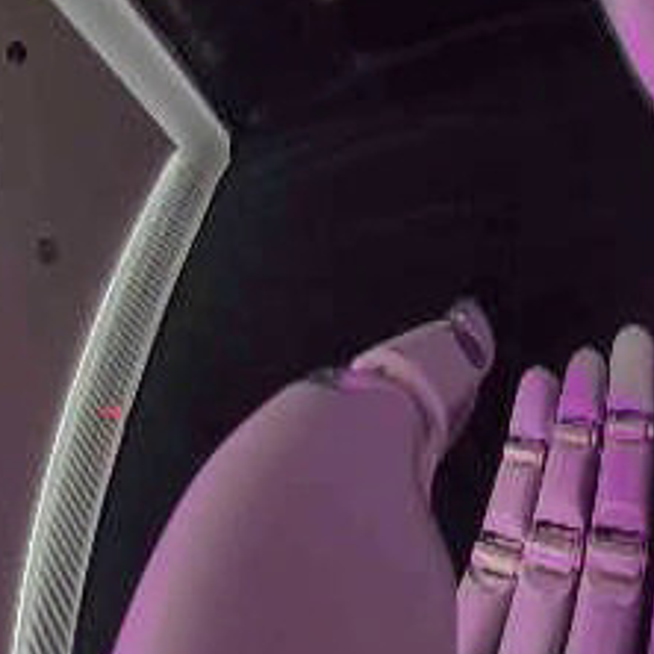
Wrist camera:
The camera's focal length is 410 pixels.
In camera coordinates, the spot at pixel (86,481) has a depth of 1094 mm.
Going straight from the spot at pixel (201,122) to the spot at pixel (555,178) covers 1439 mm.
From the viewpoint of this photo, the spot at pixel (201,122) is 1666 mm away.
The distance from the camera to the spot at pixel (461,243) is 792 mm.
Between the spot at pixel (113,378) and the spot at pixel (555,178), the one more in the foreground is the spot at pixel (555,178).
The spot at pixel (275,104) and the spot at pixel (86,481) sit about 1355 mm from each other.
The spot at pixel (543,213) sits 711 mm from the camera.
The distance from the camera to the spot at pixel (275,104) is 1684 mm.
